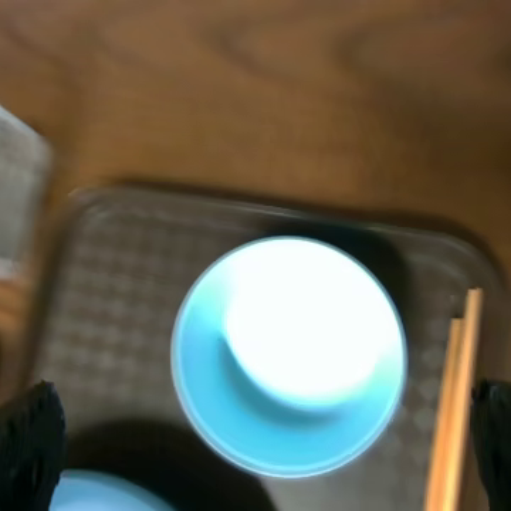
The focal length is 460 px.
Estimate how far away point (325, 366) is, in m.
0.272
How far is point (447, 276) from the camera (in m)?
0.276
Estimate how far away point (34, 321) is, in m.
0.325
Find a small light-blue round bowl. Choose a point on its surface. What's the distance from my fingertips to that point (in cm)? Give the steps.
Where the fingertips would meet: pixel (256, 422), depth ~ 9.5 cm
Small light-blue round bowl: pixel (290, 356), depth ~ 27.8 cm
Ahead = object depth - fingertip depth = 27.8 - 9.5 = 18.3 cm
Right of the fingertips ~ 2.0 cm
Down from the fingertips ~ 2.8 cm
Total distance = sqrt(ahead**2 + right**2 + down**2) = sqrt(18.3**2 + 2.0**2 + 2.8**2) = 18.6 cm
